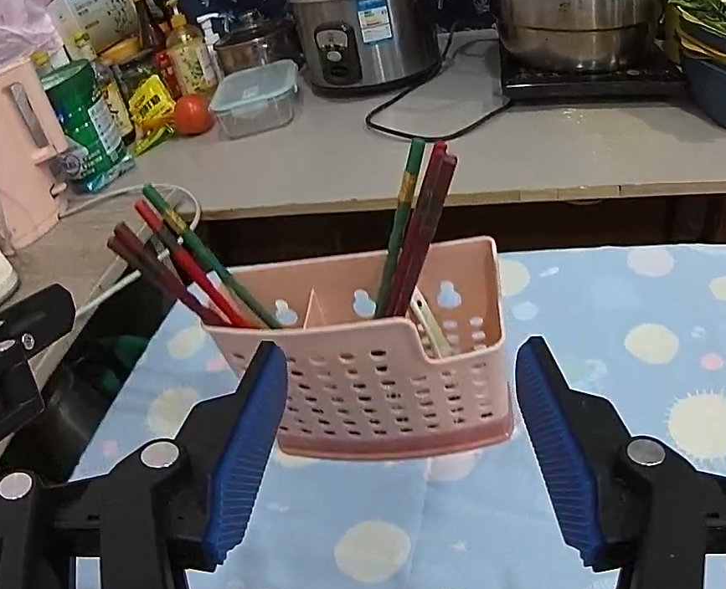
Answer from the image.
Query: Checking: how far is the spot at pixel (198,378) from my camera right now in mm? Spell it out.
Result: four hundred eighty-four millimetres
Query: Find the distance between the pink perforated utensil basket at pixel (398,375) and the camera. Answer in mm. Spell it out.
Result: three hundred ten millimetres
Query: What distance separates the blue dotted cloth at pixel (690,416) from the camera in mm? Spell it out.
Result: three hundred twenty-two millimetres
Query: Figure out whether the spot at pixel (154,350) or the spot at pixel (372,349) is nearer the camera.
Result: the spot at pixel (372,349)
